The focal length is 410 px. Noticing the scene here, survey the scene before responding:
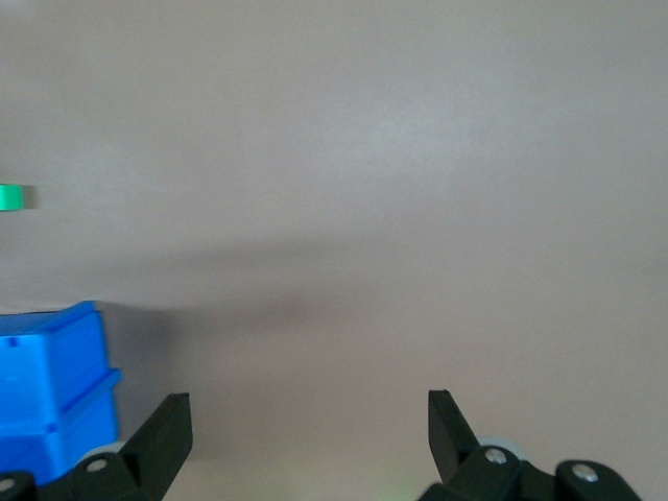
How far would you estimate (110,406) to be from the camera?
0.646 metres

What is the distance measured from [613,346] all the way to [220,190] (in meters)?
0.646

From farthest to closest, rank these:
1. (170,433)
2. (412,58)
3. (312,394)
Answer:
(312,394), (412,58), (170,433)

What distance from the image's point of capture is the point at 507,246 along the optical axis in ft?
1.963

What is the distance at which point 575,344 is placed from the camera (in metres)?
0.623

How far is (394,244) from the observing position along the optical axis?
60.3 cm

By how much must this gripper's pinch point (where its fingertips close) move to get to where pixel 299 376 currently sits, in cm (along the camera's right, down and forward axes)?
(-4.9, 13.9, 48.1)

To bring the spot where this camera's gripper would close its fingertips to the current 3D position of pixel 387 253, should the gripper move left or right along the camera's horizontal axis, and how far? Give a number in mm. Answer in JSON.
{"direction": "right", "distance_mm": 87}

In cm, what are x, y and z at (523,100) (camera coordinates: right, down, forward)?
(26.1, -21.2, 56.1)

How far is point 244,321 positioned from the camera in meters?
0.631

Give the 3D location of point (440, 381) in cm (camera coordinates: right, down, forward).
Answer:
(16.6, 20.5, 63.9)

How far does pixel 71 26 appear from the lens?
1.836 feet

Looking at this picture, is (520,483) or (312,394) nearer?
(520,483)

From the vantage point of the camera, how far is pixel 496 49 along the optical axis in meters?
0.550

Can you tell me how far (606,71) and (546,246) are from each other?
253 millimetres

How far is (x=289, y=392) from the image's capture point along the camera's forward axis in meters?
0.650

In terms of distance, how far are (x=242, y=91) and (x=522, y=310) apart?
52.6 cm

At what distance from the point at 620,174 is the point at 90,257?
0.799 metres

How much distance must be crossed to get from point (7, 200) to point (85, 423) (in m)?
0.337

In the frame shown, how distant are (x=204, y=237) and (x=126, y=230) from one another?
0.119 m

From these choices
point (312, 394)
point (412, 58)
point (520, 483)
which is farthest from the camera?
point (312, 394)

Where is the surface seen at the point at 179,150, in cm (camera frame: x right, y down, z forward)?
(-23.0, -14.8, 58.7)

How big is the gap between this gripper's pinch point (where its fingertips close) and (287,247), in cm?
45.4

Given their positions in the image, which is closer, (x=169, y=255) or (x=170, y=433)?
(x=170, y=433)

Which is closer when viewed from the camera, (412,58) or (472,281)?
(412,58)

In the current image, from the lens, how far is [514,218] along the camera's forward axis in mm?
591

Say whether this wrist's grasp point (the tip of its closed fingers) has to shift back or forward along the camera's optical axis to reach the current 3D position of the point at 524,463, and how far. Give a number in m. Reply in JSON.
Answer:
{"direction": "back", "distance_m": 0.058}
